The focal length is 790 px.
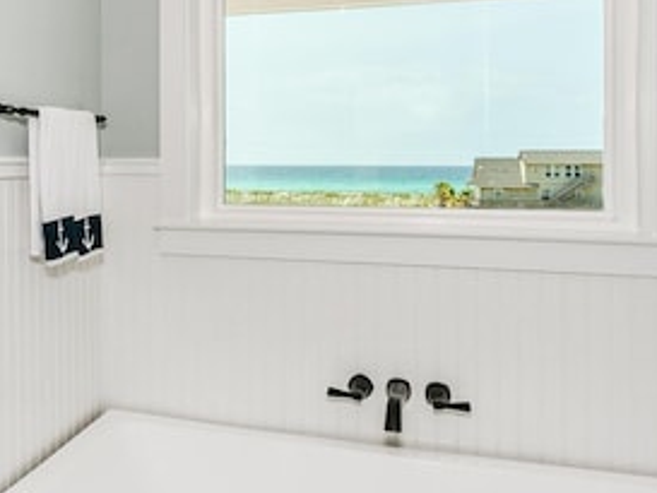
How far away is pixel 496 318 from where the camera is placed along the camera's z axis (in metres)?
2.22

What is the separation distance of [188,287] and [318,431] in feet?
1.81

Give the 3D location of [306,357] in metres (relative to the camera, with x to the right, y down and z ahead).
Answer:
(-0.07, 0.31, 2.31)

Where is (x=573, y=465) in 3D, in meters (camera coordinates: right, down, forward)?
(0.60, 0.55, 2.23)

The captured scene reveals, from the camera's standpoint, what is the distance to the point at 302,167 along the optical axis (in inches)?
93.7

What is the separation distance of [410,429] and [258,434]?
0.41 metres

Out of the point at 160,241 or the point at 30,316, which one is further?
the point at 160,241

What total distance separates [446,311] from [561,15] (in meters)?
0.84

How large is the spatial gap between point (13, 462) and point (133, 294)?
655mm

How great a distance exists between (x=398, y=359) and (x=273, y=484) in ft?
1.56

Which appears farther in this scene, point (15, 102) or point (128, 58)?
point (128, 58)

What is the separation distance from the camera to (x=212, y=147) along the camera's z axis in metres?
2.37

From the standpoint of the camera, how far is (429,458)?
217 centimetres

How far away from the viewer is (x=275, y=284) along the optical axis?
2.31 m

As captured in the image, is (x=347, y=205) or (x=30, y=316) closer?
(x=30, y=316)

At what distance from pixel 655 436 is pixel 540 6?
1.14 m

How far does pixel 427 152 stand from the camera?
2318 millimetres

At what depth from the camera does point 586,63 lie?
2.24 metres

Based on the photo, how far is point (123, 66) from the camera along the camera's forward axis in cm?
230

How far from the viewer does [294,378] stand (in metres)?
2.32

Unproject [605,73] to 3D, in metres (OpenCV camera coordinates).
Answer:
(0.70, -0.45, 2.21)
